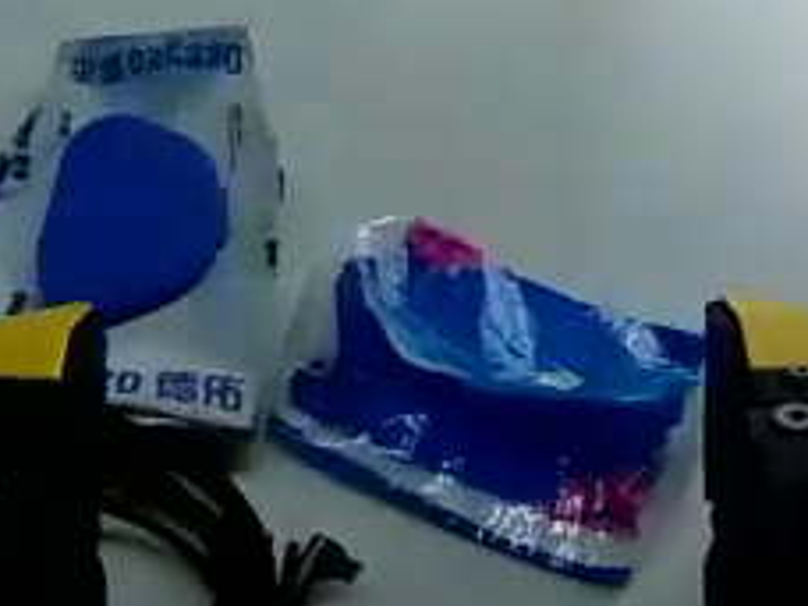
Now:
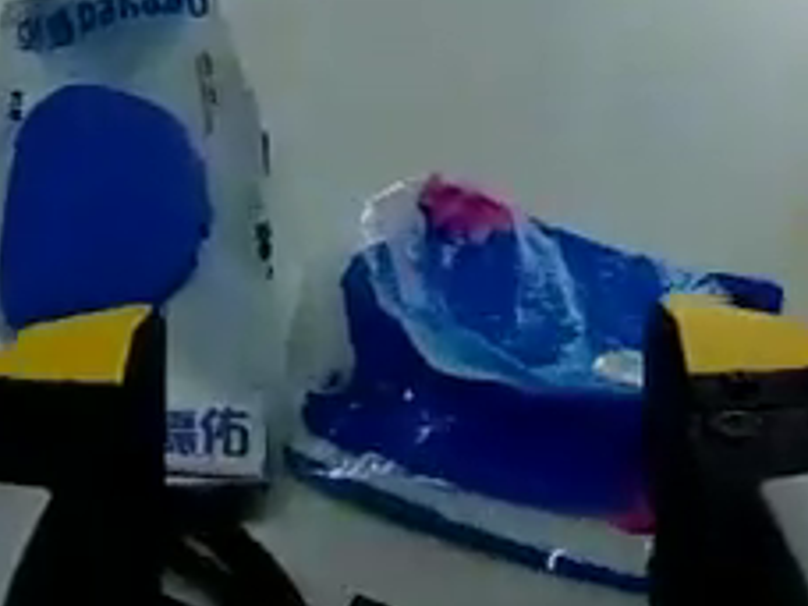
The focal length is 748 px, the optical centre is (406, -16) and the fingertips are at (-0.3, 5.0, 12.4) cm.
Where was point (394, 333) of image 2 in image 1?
[375, 330]
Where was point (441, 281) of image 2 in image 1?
[417, 301]
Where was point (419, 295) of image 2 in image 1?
[399, 304]
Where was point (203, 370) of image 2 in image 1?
[208, 346]
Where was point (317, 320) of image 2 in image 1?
[312, 314]
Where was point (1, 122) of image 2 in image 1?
[52, 135]
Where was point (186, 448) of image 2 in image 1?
[188, 399]
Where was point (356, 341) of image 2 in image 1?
[341, 334]
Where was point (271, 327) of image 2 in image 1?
[271, 320]
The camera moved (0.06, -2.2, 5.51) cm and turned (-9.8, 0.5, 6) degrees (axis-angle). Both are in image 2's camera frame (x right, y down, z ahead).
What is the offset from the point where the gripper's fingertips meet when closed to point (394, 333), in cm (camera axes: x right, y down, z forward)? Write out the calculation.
Same point in image 1: (375, 330)
Lens distortion: large, but it has little effect on this depth
Corrected for the turn = (375, 330) rotated by (9.8, -0.5, -6) degrees = (398, 187)
Disparity in y = 187 - 333 = -146 px
Pixels from centre = 187 - (-16) = 203 px
Depth = (focal length × move down - pixels from centre × move ahead) / disparity = (748 × (-2.2) - 203 × 5.51) / (-146) = (-1645.6 - 1118.53) / (-146) = -2764.13 / (-146) = 18.9 cm
Right of the camera ≈ -0.3 cm
Down from the camera ≈ 9.5 cm
From the fingertips = (right, down, depth) - fingertips = (-0.3, 9.5, 18.9) - (-0.3, 5.0, 12.4) = (0.0, 4.5, 6.5) cm
Would closing now pinch that exact spot? no
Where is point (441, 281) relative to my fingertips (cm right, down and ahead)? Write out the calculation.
Same point in image 1: (417, 301)
Lens distortion: large, but it has little effect on this depth
Corrected for the turn = (417, 301) rotated by (9.8, -0.5, -6) degrees = (435, 157)
Disparity in y = 157 - 281 = -124 px
Pixels from centre = 157 - (-16) = 173 px
Depth = (focal length × move down - pixels from centre × move ahead) / disparity = (748 × (-2.2) - 173 × 5.51) / (-124) = (-1645.6 - 953.23) / (-124) = -2598.83 / (-124) = 21.0 cm
Right of the camera ≈ 1.0 cm
Down from the camera ≈ 8.9 cm
From the fingertips = (right, down, depth) - fingertips = (1.0, 8.9, 21.0) - (-0.3, 5.0, 12.4) = (1.3, 3.9, 8.6) cm
Would closing now pinch that exact spot? no
